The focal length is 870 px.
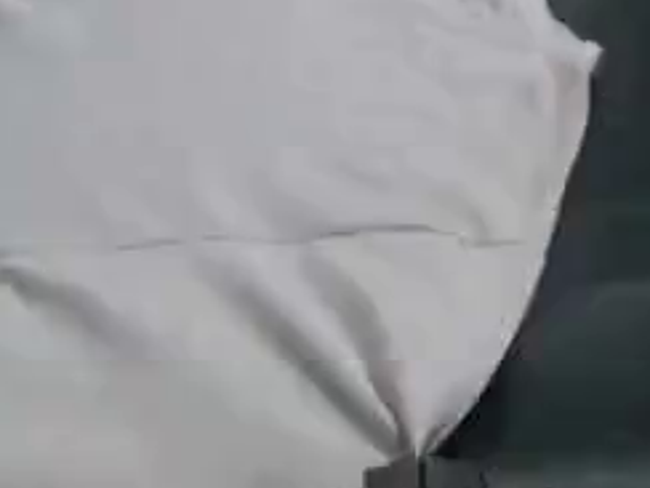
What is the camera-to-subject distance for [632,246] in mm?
304

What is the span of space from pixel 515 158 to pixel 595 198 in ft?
0.114

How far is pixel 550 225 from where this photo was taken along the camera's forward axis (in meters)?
0.312

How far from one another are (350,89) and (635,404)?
0.620 ft

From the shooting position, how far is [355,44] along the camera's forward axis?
40.8cm

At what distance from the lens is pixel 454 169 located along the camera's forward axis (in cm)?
33.5

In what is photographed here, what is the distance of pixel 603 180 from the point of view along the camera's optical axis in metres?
0.334

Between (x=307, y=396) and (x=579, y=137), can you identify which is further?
(x=579, y=137)

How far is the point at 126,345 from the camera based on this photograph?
26.6 cm

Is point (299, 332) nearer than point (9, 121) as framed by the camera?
Yes

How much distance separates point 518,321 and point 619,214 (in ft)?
0.242

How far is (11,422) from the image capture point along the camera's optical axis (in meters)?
0.246

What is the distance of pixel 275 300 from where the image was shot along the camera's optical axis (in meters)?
0.269

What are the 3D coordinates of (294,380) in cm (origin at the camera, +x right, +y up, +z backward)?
(-0.9, -4.0, -25.5)

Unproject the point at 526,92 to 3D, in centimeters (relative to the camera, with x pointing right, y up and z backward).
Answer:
(8.7, 6.5, -37.0)

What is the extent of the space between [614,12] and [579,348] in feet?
0.785

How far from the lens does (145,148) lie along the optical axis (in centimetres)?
35.3

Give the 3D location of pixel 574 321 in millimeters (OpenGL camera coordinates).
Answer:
(81, -25, -278)

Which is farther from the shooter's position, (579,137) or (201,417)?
(579,137)

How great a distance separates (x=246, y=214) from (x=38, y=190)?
0.083 meters

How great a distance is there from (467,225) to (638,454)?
4.11 inches
